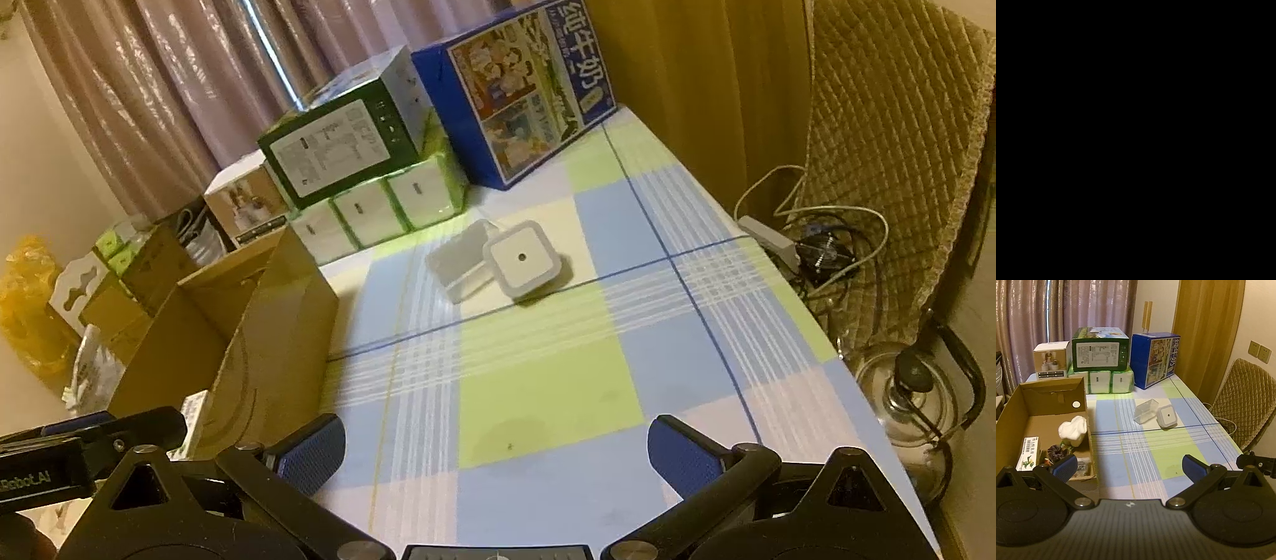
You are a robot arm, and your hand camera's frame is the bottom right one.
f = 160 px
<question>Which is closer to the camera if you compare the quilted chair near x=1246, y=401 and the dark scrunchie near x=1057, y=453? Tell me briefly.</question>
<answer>The dark scrunchie, it seems.</answer>
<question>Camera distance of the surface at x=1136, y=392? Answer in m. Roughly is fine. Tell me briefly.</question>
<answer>The surface at x=1136, y=392 sits about 0.67 meters away.</answer>
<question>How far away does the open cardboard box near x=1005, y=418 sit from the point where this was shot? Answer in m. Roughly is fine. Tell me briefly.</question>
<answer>0.29 meters, roughly.</answer>
